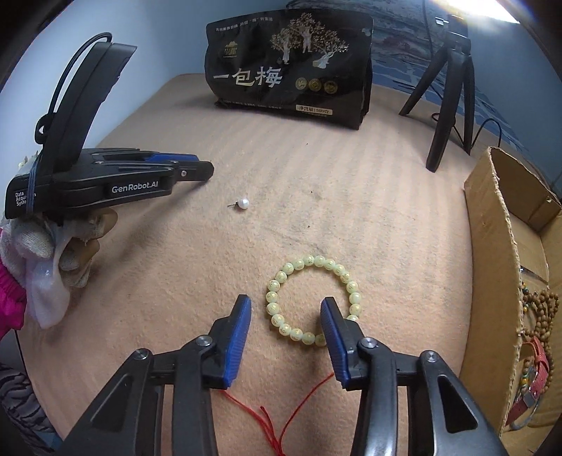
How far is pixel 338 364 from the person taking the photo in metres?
0.073

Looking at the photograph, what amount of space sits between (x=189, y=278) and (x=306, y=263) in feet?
0.279

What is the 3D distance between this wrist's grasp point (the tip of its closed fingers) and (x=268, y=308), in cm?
1.1

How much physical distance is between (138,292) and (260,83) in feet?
0.914

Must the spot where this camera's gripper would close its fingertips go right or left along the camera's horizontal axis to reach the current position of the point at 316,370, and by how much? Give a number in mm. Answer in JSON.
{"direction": "right", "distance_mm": 19}

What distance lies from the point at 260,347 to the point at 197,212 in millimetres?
122

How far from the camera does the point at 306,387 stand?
0.106 metres

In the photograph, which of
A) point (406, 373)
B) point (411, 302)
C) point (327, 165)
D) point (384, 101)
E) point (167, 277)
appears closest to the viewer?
point (406, 373)

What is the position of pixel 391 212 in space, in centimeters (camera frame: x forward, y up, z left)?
(16.2, 2.6, -8.9)

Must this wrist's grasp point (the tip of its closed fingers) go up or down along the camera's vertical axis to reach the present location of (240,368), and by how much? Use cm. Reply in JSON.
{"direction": "down", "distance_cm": 3.9}

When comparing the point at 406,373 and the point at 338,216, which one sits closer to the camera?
the point at 406,373

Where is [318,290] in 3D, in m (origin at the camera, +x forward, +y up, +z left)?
(0.135, -0.030, -0.023)

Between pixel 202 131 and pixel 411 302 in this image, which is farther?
pixel 202 131

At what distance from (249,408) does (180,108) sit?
1.425ft

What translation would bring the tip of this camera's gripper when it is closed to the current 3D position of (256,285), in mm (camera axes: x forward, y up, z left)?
(11, 9, 19)

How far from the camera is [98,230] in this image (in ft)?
0.363

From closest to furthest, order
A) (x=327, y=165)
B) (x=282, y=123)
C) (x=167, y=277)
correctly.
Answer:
1. (x=167, y=277)
2. (x=327, y=165)
3. (x=282, y=123)

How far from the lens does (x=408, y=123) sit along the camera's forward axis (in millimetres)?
236

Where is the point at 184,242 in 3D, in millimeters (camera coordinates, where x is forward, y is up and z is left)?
(163, 1, 79)

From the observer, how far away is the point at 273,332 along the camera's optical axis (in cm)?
12.5

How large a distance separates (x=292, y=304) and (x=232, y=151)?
6.85 inches

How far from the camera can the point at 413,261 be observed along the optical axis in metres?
0.138

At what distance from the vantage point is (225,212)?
0.570ft

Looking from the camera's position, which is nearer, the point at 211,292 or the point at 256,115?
the point at 211,292

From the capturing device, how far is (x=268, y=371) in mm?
113

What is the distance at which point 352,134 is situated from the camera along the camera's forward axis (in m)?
0.219

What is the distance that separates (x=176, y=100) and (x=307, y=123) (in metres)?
0.311
